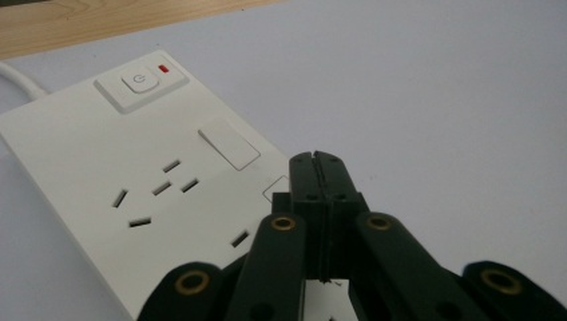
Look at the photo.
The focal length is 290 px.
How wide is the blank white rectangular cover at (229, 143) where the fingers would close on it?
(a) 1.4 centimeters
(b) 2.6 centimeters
a

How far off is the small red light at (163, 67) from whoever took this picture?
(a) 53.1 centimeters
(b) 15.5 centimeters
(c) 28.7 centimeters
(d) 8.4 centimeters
b

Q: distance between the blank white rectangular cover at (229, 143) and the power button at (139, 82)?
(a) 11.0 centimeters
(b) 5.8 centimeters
b

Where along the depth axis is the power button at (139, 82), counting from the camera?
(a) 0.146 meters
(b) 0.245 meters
a

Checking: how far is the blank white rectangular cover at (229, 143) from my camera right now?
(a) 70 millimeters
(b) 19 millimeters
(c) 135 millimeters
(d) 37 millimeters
c

